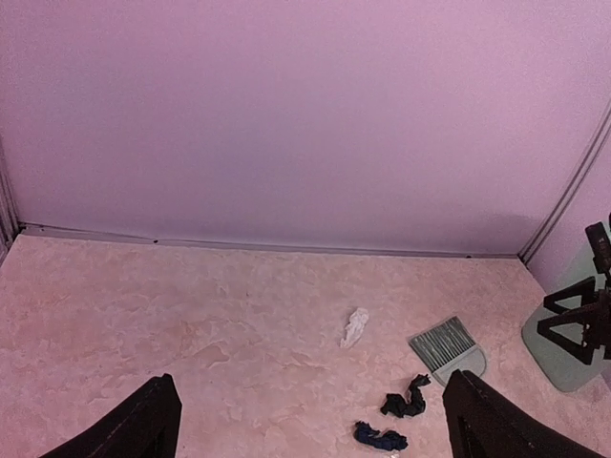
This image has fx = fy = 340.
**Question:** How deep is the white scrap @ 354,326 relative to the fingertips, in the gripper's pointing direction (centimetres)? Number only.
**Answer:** 29.0

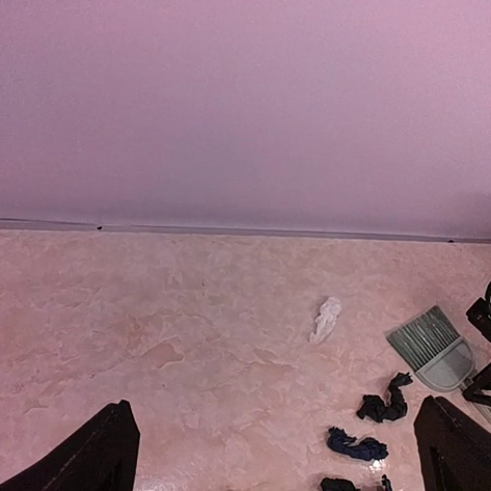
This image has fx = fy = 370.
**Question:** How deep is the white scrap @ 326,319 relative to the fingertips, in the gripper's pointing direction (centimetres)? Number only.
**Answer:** 29.8

